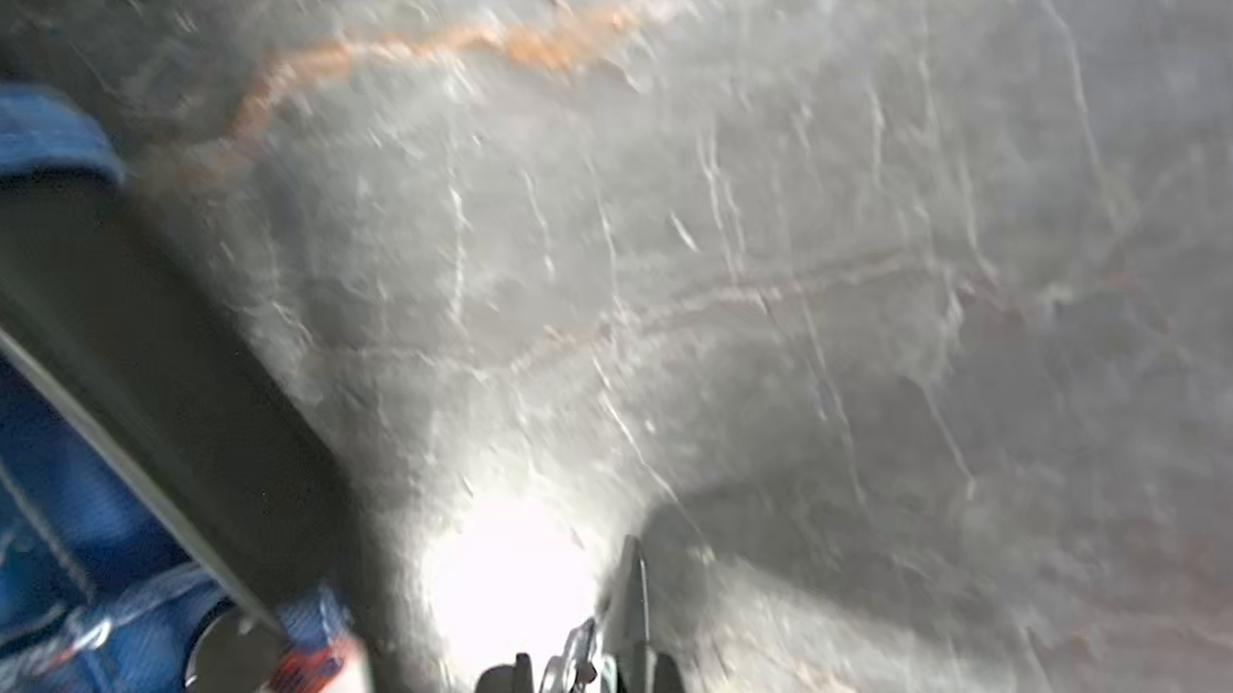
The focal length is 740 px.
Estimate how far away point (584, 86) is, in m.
0.123
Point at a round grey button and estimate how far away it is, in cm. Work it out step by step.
Position in the image: (229, 678)
Endpoints: (194, 640), (263, 683)
Size in the image = √((263 − 194)² + (683 − 640)²) = 81 px
True size ≈ 1.4 cm
Distance = focal length × true size ÷ size in the image = 740 × 1.4 ÷ 81 = 12.8 cm
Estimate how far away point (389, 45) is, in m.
0.135
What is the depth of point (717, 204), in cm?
11.8
